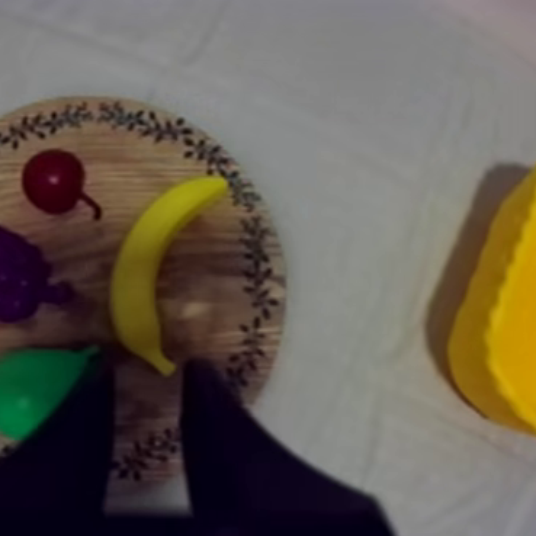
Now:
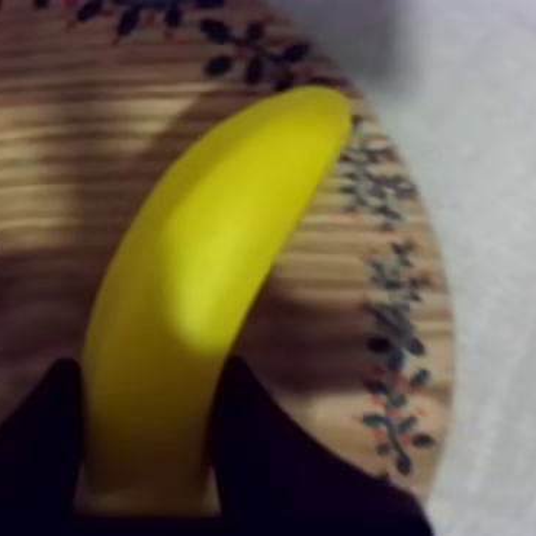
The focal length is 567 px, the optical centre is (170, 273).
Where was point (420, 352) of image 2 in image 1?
[267, 260]
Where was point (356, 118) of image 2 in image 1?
[236, 173]
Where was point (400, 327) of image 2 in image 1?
[257, 249]
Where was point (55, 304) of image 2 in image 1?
[123, 234]
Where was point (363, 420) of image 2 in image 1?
[244, 290]
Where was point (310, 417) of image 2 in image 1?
[222, 287]
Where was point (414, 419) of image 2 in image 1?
[268, 291]
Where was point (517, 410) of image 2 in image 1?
[331, 308]
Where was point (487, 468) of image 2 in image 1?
[319, 338]
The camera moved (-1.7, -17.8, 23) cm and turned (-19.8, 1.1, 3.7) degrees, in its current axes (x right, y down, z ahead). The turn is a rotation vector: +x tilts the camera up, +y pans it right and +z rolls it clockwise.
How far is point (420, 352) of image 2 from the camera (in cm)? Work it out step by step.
In image 1: (267, 260)
Lens distortion: too large to triangulate
Depth ~ 15.8 cm
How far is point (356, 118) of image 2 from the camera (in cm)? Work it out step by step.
In image 1: (236, 173)
Lens distortion: too large to triangulate
Depth ~ 14.3 cm
